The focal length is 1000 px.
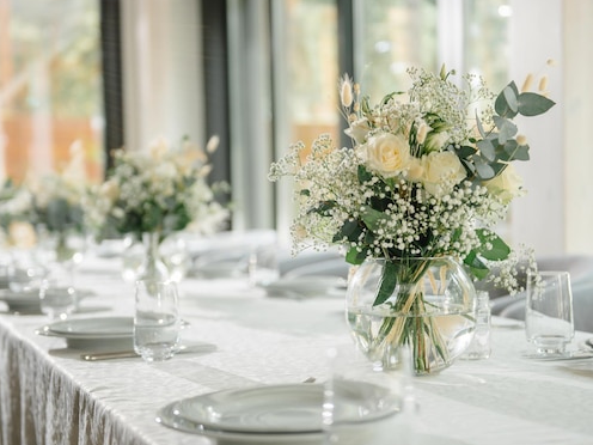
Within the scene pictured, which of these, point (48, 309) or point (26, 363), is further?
point (48, 309)

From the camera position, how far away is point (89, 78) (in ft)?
29.7

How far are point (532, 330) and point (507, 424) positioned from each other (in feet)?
1.99

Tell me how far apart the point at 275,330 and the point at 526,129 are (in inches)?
98.7

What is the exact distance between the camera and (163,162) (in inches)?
133

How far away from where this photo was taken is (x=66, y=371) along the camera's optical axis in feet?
5.85

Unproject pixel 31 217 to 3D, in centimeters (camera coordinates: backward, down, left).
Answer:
(-429, -2, 114)

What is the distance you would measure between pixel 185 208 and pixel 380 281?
1811 mm

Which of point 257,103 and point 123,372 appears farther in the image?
point 257,103

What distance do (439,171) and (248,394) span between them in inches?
19.2

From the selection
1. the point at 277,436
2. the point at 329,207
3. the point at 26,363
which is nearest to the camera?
the point at 277,436

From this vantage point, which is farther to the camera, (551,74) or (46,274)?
(551,74)

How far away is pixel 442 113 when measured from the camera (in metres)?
1.63

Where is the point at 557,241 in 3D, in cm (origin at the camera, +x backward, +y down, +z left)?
(-433, 8, -113)

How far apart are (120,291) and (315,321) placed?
1.13 m

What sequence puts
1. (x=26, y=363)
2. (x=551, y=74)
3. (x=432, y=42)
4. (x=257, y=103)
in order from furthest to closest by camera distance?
(x=257, y=103)
(x=432, y=42)
(x=551, y=74)
(x=26, y=363)

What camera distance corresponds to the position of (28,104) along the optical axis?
885cm

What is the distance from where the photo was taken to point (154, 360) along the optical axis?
72.9 inches

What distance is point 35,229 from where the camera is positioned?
4.23m

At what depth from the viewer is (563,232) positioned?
4287 mm

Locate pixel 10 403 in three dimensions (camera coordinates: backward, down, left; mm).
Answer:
(-2425, 441, 698)

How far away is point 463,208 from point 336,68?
205 inches

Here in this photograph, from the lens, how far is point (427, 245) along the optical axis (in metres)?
1.65
